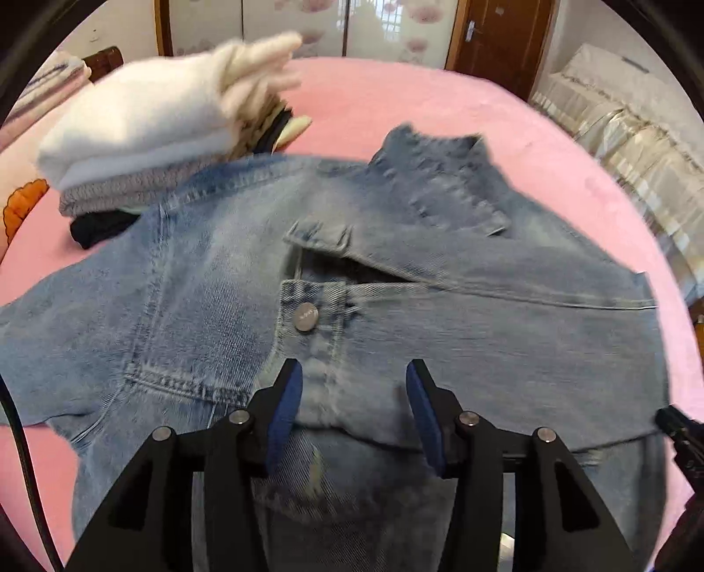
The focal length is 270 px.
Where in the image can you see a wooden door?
(497, 34)

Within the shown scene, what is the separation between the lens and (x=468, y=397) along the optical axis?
123 millimetres

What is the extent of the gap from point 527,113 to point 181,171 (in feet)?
3.181

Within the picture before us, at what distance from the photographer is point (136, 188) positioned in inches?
6.49

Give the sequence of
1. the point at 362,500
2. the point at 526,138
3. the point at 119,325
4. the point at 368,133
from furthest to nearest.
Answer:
1. the point at 526,138
2. the point at 368,133
3. the point at 119,325
4. the point at 362,500

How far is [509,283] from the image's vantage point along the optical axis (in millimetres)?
165

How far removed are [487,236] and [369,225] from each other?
0.314 ft

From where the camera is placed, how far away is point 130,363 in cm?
12.2

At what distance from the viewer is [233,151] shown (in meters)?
0.212

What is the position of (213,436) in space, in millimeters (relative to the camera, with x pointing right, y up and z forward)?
(-39, -39, 62)

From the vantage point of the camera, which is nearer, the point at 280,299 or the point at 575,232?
the point at 280,299

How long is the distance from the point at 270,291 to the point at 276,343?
0.109 ft

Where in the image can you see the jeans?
(198,286)

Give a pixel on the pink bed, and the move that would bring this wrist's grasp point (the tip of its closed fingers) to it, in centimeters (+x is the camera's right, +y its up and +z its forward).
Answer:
[396,97], offset (9.8, 47.2, 33.5)

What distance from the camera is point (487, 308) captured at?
0.501ft

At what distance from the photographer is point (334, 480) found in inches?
3.81

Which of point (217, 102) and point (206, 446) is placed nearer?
point (206, 446)

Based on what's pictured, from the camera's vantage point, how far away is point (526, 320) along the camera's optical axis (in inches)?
5.99

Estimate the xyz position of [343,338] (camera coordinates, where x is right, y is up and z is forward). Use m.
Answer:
(-0.004, -0.020, 0.135)

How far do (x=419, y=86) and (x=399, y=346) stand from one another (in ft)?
2.560
